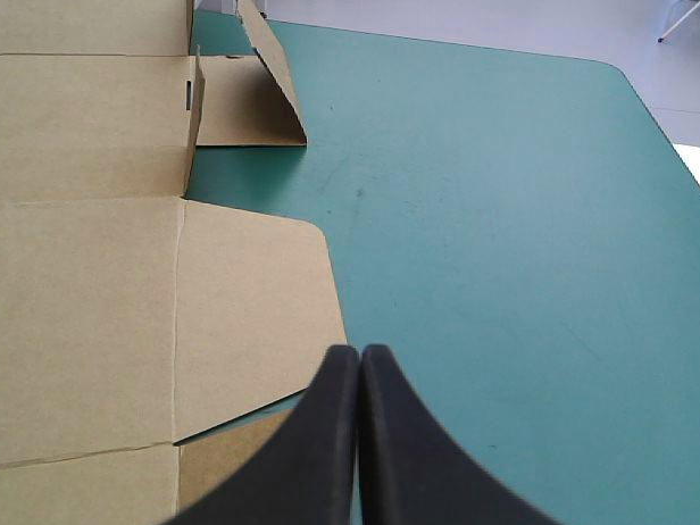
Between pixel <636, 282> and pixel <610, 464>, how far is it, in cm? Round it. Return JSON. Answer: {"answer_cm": 16}
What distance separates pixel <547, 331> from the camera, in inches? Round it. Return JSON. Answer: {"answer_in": 14}
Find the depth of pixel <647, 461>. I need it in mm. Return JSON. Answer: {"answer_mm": 306}
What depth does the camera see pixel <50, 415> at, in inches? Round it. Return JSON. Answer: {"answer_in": 11}
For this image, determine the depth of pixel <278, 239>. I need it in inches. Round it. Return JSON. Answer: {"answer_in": 16}
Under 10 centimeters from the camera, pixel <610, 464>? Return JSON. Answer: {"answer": false}
